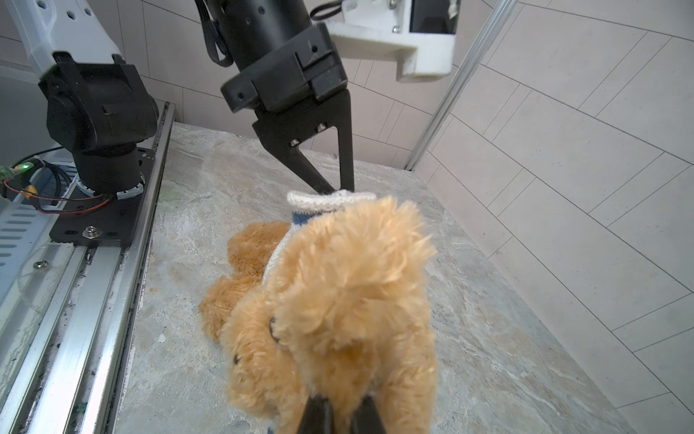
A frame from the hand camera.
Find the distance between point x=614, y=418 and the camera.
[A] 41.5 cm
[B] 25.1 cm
A

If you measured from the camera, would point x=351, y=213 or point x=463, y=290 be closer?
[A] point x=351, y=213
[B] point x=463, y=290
A

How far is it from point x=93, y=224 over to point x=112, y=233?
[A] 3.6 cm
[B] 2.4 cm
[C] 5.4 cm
B

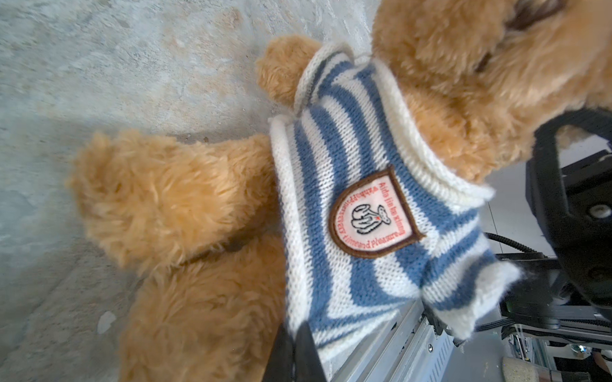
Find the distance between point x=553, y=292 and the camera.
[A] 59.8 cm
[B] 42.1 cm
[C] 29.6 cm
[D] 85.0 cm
C

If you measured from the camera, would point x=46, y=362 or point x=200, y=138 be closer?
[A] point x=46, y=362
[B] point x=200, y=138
A

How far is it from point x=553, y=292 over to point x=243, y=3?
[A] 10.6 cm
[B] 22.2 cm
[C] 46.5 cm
C

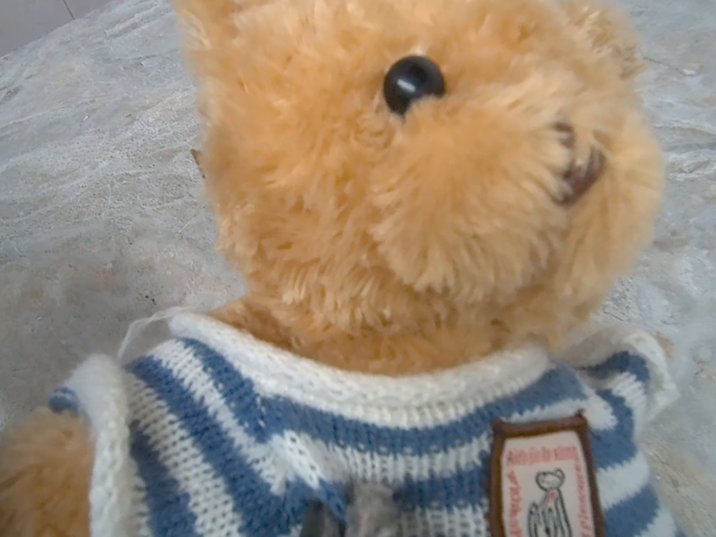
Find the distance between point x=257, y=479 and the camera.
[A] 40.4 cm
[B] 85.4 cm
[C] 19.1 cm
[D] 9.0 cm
D

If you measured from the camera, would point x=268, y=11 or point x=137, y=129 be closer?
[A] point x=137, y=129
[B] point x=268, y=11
B

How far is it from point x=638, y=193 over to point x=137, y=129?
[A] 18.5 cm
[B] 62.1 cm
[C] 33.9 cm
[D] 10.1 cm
C

